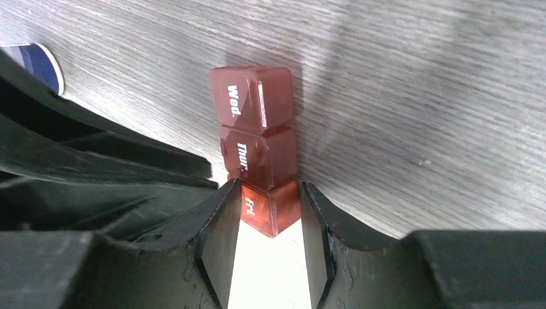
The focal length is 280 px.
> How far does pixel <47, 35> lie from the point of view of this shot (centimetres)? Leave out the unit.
25.1
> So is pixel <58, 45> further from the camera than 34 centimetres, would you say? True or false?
False.
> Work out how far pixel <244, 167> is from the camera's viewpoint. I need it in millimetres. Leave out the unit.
144
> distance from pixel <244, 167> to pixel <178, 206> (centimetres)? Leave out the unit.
3.9
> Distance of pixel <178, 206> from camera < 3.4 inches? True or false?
False.
